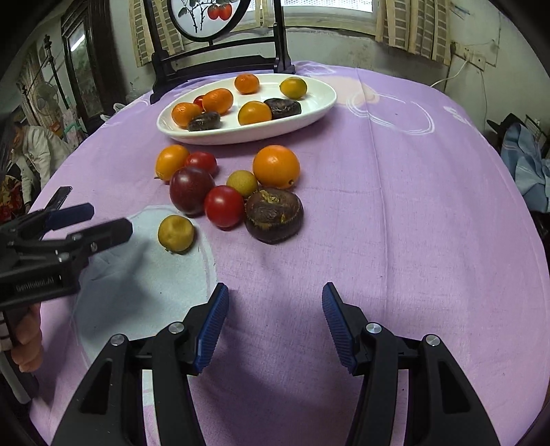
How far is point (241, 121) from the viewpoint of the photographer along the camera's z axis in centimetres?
20.6

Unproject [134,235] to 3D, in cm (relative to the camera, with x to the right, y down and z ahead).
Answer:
(-12.8, 0.2, 16.2)

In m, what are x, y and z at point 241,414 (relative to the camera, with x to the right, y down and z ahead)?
(-0.019, 0.101, 0.085)

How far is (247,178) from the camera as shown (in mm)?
160

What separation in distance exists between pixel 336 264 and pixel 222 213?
0.09m

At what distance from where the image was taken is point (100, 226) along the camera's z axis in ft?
0.33

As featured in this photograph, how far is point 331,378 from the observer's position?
0.09 m

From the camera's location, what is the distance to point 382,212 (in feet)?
0.50

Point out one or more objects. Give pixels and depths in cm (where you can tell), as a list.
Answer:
- purple tablecloth (395,213): 15.1 cm
- white plate (320,103)
- loose fruits (227,192): 14.6 cm

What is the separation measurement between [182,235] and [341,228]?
0.11 metres

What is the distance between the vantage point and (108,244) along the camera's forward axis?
10.7 centimetres

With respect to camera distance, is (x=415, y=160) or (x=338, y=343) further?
(x=415, y=160)

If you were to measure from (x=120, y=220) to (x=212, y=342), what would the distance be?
0.348ft

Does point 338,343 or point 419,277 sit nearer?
point 338,343

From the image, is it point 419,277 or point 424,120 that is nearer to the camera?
point 419,277

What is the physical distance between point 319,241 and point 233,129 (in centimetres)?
12.7

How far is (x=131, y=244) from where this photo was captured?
0.515ft

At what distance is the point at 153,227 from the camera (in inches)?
6.50
